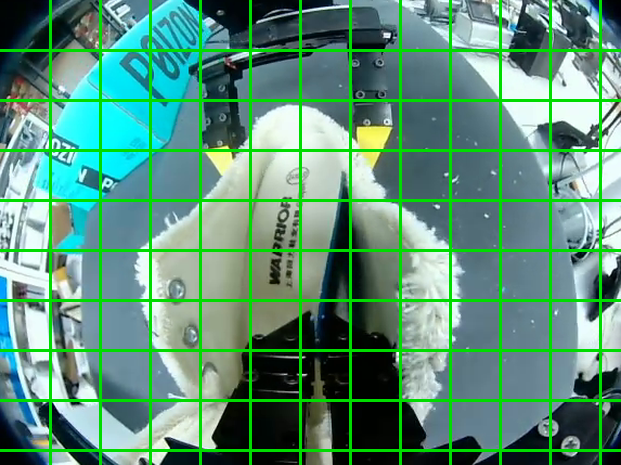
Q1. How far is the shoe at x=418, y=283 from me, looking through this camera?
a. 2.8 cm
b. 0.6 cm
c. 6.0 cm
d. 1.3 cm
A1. c

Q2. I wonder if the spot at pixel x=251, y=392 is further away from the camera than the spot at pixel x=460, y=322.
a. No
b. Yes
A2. a

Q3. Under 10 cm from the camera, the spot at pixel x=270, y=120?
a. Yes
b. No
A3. b

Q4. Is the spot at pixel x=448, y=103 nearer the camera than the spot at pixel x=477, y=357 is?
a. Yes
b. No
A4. b

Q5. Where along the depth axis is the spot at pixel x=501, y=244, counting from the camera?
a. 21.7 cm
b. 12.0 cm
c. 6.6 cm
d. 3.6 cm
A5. b

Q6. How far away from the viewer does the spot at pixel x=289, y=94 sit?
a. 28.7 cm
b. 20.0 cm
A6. b

